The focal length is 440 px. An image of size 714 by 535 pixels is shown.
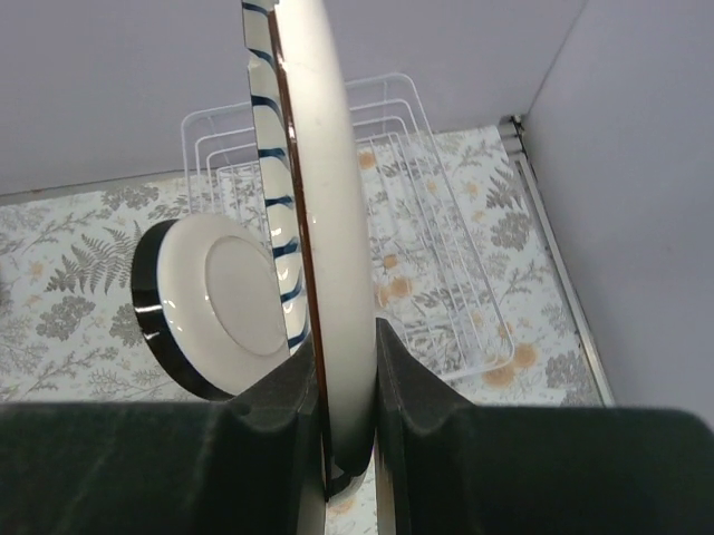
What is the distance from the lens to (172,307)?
38.0cm

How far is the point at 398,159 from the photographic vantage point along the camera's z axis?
0.653m

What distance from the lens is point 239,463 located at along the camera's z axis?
1.63 inches

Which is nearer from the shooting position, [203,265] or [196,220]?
[203,265]

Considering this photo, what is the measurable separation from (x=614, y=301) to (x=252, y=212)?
48.7cm

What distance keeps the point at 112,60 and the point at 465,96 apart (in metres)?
0.452

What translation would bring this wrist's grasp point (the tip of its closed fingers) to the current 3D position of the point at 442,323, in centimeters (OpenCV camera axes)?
(11.1, 4.7, 41.6)

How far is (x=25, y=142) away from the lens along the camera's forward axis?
0.550m

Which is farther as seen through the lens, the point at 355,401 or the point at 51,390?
the point at 51,390

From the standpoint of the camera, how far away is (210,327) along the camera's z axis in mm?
392

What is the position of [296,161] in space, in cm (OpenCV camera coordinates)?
(-1.2, -2.1, 8.3)

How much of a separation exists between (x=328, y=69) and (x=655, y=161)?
1.577 ft

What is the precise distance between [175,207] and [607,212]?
570 mm

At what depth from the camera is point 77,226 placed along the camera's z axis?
61.0 centimetres

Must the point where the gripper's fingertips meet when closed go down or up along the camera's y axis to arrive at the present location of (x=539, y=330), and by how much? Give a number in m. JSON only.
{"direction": "down", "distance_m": 0.056}

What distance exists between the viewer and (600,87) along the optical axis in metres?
0.508

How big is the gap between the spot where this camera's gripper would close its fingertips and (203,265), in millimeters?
295

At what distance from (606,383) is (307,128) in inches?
23.02

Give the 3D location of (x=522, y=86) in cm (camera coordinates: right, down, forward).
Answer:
(23.9, -26.9, 62.9)

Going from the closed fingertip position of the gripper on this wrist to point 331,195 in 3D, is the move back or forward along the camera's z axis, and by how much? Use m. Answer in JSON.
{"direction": "back", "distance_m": 0.066}

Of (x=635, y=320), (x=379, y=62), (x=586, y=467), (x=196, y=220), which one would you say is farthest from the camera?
(x=379, y=62)

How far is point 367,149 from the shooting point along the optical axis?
0.659 m

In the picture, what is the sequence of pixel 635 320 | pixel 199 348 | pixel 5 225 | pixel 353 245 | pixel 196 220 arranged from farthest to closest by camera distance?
pixel 5 225, pixel 635 320, pixel 196 220, pixel 199 348, pixel 353 245

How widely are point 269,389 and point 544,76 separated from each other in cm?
67.1

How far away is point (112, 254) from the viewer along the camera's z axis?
595 millimetres

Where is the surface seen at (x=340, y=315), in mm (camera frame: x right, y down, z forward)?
(-3, 9, 88)
